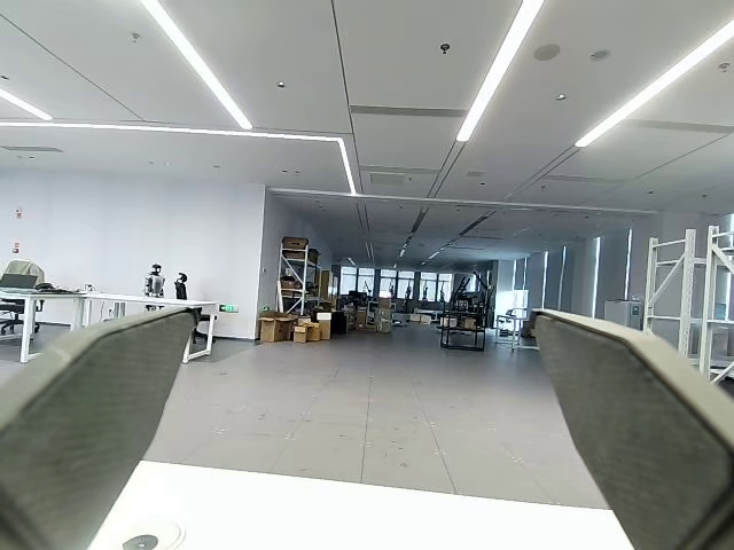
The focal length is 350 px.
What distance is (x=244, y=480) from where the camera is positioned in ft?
1.42

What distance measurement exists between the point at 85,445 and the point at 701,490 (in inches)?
3.59

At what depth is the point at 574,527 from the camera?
0.38 metres

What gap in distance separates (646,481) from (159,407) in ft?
0.30

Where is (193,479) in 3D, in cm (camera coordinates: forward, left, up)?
(42.7, 21.2, -22.6)

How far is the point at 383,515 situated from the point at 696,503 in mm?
404

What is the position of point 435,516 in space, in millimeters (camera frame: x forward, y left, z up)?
(391, -77, -248)

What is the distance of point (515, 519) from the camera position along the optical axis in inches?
15.46

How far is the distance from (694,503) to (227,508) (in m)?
0.44

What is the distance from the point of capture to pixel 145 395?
0.230 feet

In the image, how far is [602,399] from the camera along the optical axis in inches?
2.55

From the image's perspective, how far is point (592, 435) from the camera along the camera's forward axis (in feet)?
0.22

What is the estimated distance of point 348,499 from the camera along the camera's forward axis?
1.349 feet

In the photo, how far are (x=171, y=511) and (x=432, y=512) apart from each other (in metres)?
0.28

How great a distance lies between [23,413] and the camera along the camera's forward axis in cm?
4.6

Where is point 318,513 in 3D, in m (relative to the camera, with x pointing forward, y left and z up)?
(0.382, 0.053, -0.239)

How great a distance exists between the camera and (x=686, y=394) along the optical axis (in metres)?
0.05

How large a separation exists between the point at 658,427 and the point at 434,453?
7.069ft
